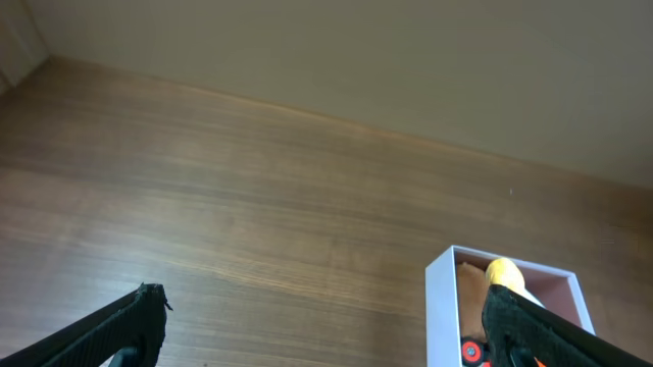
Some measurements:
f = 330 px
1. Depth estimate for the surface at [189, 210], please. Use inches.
20.9
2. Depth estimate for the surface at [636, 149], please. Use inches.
26.7
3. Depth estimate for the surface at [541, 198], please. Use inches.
26.9
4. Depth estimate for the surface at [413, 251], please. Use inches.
22.0
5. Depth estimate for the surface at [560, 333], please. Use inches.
2.6
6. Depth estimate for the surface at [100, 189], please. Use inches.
20.7
